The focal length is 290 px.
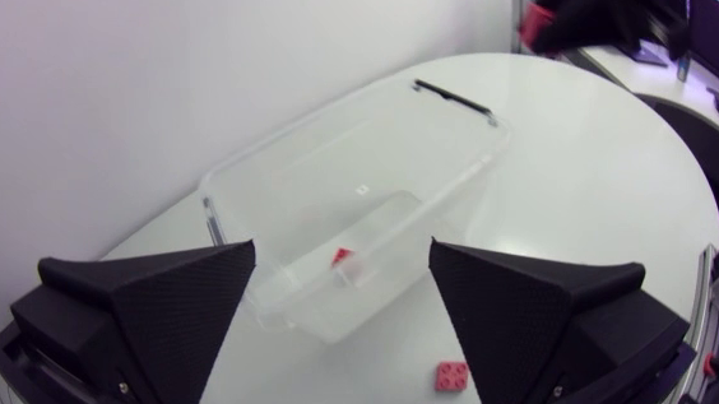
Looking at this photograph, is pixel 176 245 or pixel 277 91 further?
pixel 277 91

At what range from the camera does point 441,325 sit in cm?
30.7

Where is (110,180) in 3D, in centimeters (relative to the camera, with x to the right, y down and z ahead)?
(-48.3, -2.8, 40.8)

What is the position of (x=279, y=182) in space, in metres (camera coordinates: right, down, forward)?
(-0.091, -0.021, 0.320)

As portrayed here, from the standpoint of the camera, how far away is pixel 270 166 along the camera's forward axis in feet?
0.999

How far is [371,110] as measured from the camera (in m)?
0.345

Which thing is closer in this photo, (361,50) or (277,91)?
(277,91)

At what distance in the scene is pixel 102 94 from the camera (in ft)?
1.065

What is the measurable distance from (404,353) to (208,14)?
0.602m

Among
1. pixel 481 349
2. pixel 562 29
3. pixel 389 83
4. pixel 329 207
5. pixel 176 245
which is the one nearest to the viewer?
pixel 481 349

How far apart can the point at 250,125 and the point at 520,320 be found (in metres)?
0.610

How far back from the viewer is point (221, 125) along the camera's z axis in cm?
52.5

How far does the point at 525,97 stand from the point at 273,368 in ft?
2.383

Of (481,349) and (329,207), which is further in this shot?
(329,207)

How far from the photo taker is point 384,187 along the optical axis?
1.381ft

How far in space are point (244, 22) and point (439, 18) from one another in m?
0.630

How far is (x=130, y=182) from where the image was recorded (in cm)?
44.3

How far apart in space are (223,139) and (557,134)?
0.695 meters

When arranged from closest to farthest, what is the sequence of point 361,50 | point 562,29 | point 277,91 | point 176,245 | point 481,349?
point 481,349
point 562,29
point 176,245
point 277,91
point 361,50

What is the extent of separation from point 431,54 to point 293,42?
1.645 feet

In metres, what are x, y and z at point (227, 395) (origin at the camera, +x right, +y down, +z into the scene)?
(-0.155, 0.245, 0.271)

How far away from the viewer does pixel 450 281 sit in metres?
0.091

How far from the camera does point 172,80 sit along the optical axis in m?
0.408
